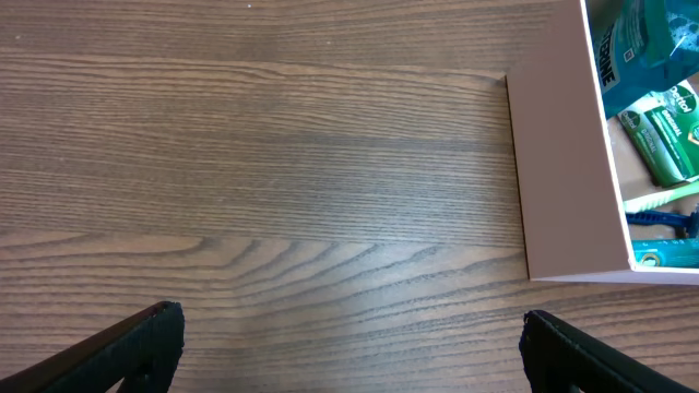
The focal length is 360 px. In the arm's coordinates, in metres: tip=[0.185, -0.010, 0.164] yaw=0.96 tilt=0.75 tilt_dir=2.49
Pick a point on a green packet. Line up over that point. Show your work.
Green packet: at (661, 118)
Spot straight below the gripper: (338, 310)
Error right in the picture ≈ 0.257 m
Error up in the picture ≈ 0.151 m
Picture right, in the arm's axes = (cos(yaw), sin(yaw)) = (cos(0.96), sin(0.96)) = (0.574, 0.819)
Picture up, in the arm's axes = (-sin(yaw), cos(yaw)) = (-0.819, 0.574)
Move = error right × picture right + error up × picture up = 0.257 × (0.574, 0.819) + 0.151 × (-0.819, 0.574) = (0.024, 0.297) m
Goal = tip + move = (0.185, -0.010) + (0.024, 0.297) = (0.209, 0.287) m
Distance to move = √(0.024² + 0.297²) = 0.298 m
Lined up already (within 0.02 m)? 0.298 ≥ 0.02, so no
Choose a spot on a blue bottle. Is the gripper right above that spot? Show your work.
Blue bottle: at (647, 47)
Spot straight below the gripper: (338, 310)
Error right in the picture ≈ 0.165 m
Error up in the picture ≈ 0.141 m
Picture right, in the arm's axes = (cos(yaw), sin(yaw)) = (cos(0.96), sin(0.96)) = (0.574, 0.819)
Picture up, in the arm's axes = (-sin(yaw), cos(yaw)) = (-0.819, 0.574)
Move = error right × picture right + error up × picture up = 0.165 × (0.574, 0.819) + 0.141 × (-0.819, 0.574) = (-0.021, 0.216) m
Goal = tip + move = (0.185, -0.010) + (-0.021, 0.216) = (0.164, 0.206) m
Distance to move = √((-0.021)² + 0.216²) = 0.217 m
Lined up (within 0.02 m)? 0.217 ≥ 0.02, so no
